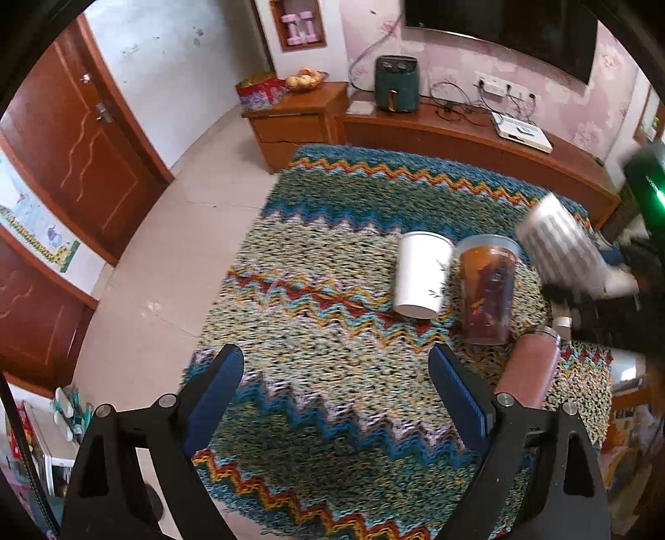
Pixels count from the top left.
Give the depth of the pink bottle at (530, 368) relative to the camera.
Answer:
196 millimetres
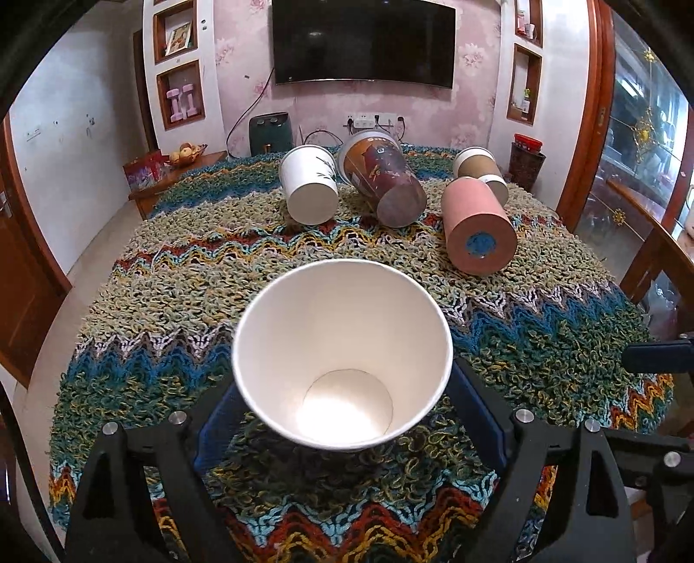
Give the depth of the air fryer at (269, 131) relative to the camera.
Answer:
1107 millimetres
